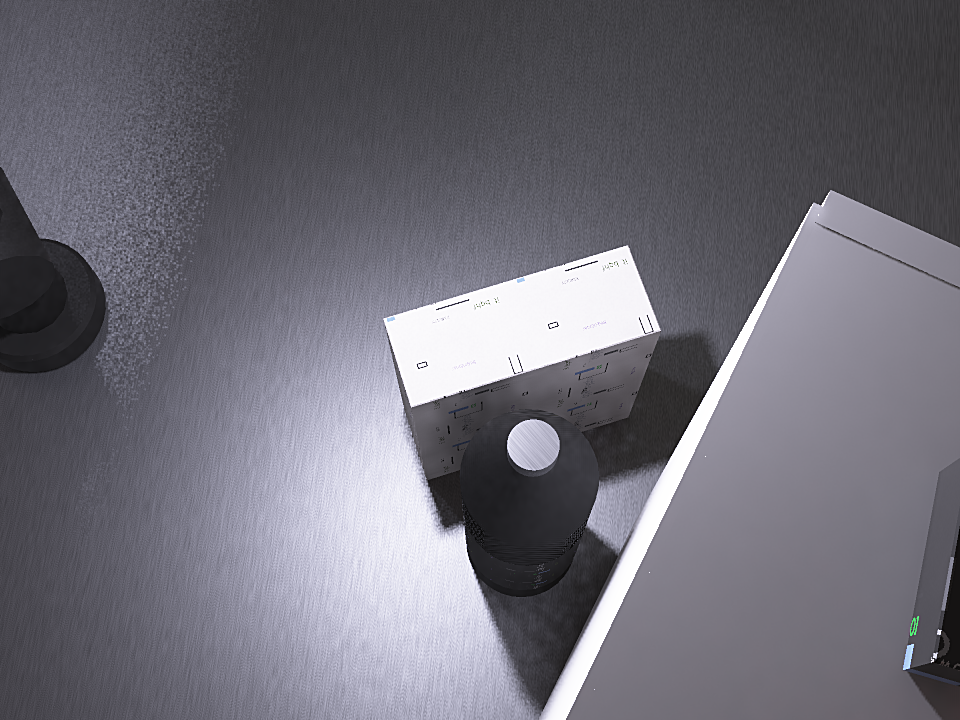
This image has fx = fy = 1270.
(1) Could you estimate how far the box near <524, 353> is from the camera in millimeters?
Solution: 842 mm
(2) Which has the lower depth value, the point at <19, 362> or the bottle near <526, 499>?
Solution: the bottle near <526, 499>
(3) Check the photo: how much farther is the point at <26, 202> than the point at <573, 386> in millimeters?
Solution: 208 mm
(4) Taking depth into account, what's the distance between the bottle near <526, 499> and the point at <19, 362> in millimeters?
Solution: 502 mm
